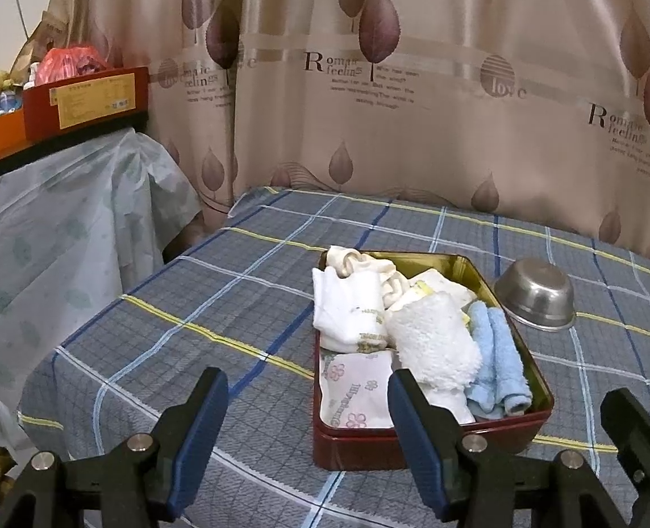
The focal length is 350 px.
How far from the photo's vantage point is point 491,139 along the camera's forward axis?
0.539m

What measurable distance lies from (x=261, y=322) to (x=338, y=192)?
0.433 meters

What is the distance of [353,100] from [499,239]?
0.365 metres

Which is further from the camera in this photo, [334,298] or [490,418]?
[334,298]

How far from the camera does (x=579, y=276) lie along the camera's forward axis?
0.459 meters

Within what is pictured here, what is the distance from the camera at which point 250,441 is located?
0.750 ft

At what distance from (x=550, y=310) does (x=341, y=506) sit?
1.059ft

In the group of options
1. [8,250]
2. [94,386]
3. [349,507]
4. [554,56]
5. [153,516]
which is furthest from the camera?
[8,250]

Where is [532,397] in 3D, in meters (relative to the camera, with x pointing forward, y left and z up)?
(0.222, -0.163, -0.101)

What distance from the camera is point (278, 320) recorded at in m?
0.359

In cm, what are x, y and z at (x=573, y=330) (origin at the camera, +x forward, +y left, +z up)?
(34.5, -30.7, -7.7)

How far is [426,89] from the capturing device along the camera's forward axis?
20.85 inches

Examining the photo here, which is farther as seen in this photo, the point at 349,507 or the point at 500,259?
the point at 500,259

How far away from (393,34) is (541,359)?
0.531 m

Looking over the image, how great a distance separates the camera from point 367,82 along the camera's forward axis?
568 mm

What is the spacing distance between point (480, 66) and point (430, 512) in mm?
613

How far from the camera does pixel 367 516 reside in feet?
0.583

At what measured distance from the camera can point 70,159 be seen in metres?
0.608

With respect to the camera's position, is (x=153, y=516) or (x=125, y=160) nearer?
(x=153, y=516)

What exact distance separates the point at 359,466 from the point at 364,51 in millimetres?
619

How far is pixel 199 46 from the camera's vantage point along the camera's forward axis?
547 millimetres

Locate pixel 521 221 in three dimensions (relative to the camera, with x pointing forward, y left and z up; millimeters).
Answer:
(588, -374, 85)

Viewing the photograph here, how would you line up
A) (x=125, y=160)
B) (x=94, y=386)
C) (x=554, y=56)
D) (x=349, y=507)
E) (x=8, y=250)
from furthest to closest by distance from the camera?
(x=125, y=160) → (x=8, y=250) → (x=554, y=56) → (x=94, y=386) → (x=349, y=507)
